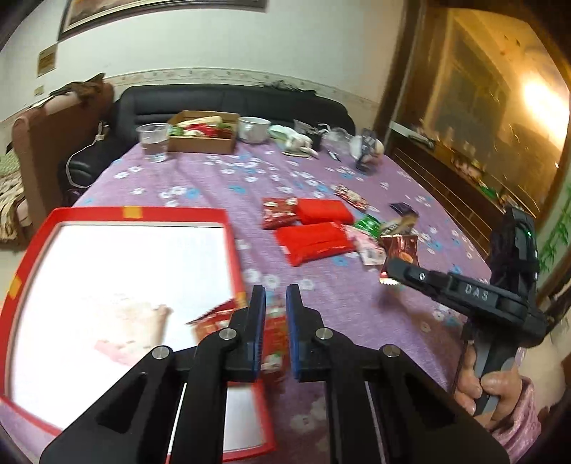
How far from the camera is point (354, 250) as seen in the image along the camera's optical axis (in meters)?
0.303

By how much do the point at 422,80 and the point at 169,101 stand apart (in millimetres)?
1870

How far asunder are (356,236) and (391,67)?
187.4 centimetres

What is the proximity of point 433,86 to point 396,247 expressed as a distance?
1792 mm

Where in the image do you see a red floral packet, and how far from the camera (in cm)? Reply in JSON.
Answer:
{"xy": [274, 339], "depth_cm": 15.5}

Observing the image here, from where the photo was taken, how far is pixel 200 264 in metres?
0.229

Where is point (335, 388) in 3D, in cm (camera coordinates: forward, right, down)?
(4.9, 1.7, 4.3)

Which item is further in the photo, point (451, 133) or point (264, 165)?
point (451, 133)

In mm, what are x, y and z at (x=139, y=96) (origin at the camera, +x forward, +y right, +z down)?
(1107, -952, -973)

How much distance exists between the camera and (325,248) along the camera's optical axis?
0.278m

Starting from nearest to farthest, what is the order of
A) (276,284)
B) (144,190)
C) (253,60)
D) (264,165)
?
(276,284), (144,190), (264,165), (253,60)

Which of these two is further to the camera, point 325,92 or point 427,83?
point 325,92

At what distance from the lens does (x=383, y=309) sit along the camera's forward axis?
23.0 cm

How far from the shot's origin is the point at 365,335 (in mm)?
200

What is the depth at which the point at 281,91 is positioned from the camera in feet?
4.537

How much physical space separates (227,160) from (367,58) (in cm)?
186.5

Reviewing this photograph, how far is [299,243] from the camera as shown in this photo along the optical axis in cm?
27.4

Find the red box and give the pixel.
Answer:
(228, 221)

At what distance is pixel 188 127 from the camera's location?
0.556 metres
